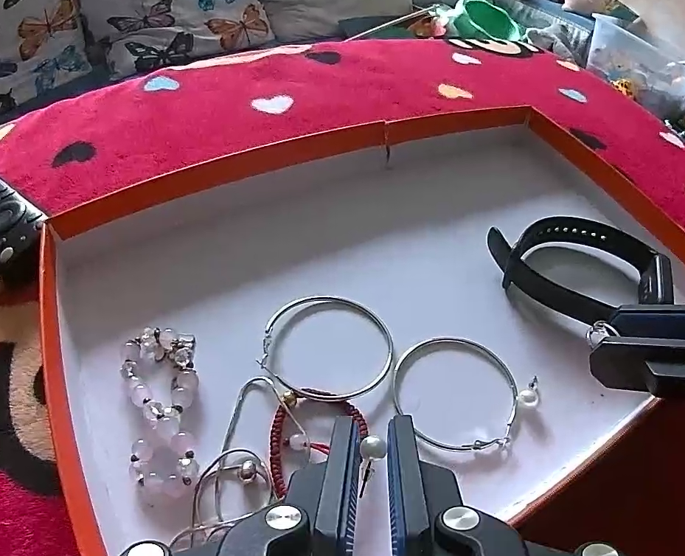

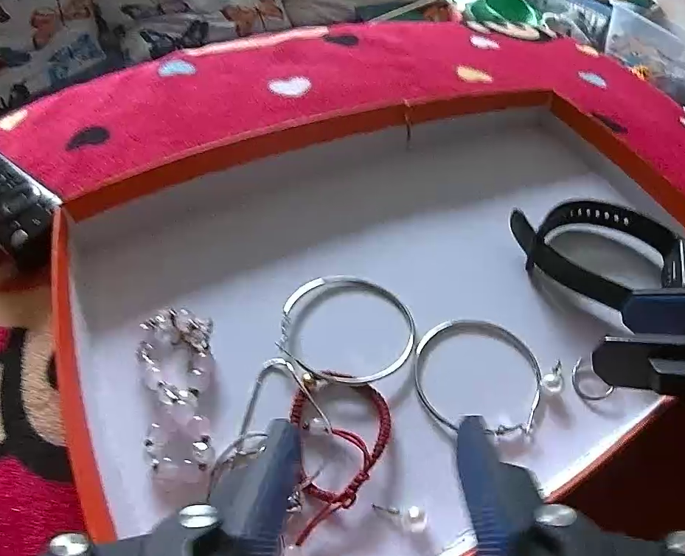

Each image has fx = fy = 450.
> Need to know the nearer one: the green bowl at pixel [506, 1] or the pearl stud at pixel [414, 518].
pearl stud
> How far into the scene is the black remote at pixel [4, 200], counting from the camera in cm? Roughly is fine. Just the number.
20
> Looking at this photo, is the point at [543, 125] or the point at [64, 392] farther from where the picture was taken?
point at [543, 125]
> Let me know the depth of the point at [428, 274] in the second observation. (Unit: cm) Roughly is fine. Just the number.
19
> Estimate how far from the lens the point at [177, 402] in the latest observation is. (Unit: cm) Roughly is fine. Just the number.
14
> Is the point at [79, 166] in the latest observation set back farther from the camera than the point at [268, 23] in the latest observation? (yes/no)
no
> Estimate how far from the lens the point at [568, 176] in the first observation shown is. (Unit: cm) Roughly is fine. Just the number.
27
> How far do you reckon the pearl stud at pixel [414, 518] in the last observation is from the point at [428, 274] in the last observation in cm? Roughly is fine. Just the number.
10
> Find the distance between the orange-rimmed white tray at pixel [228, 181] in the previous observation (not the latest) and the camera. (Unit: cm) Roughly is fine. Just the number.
22
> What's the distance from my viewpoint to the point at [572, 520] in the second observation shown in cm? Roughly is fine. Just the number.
6
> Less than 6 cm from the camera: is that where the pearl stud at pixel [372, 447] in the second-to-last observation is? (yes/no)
no
